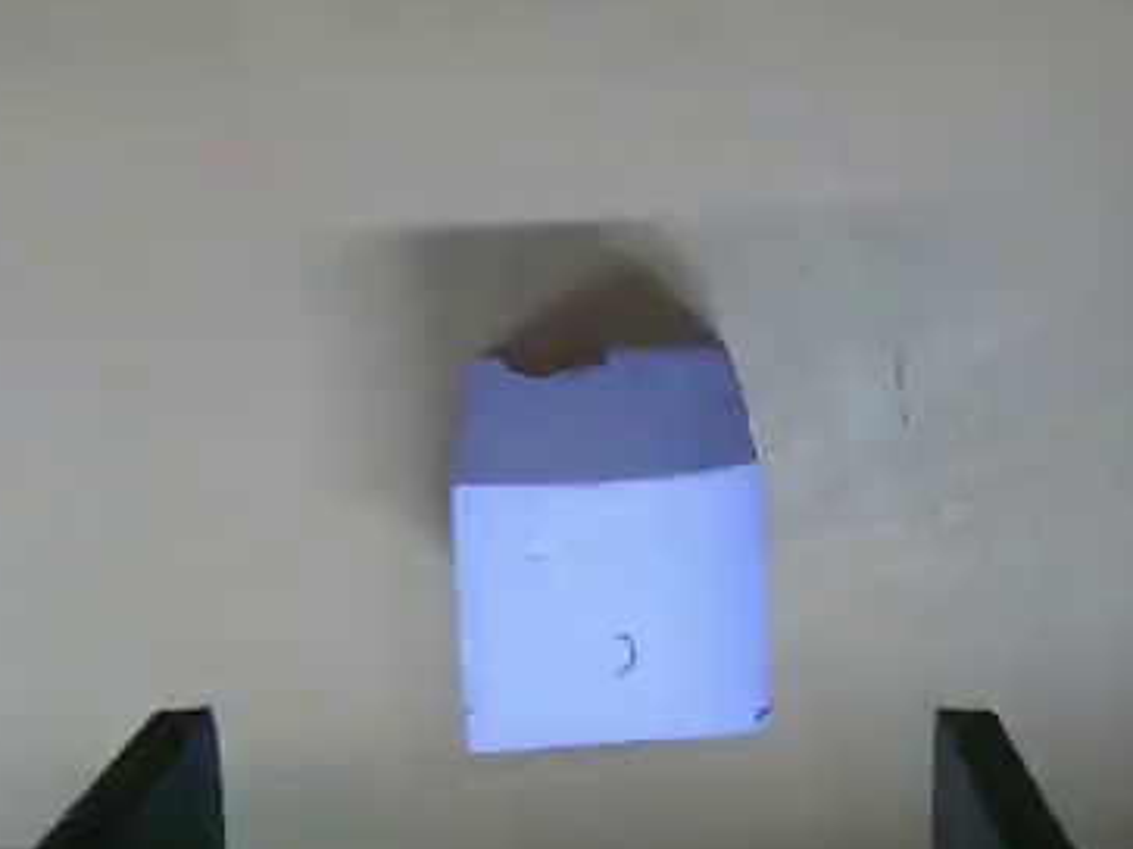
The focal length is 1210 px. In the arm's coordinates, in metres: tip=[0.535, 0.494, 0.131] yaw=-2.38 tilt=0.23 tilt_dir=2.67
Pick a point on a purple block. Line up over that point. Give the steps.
Purple block: at (610, 554)
Where the gripper would land: (578, 484)
Offset right in the image ≈ 0.005 m
Offset up in the image ≈ -0.013 m
Image right, in the arm's axes = (cos(yaw), sin(yaw)) = (cos(-2.38), sin(-2.38)) = (-0.724, -0.690)
Image up, in the arm's axes = (-sin(yaw), cos(yaw)) = (0.690, -0.724)
Move = offset right × image right + offset up × image up = 0.005 × (-0.724, -0.690) + (-0.013) × (0.690, -0.724) = (-0.013, 0.006) m
Target = tip + move = (0.535, 0.494) + (-0.013, 0.006) = (0.522, 0.500) m
Distance to move = √((-0.013)² + 0.006²) = 0.014 m
Already lined up (within 0.02 m)? 0.014 < 0.02, so yes
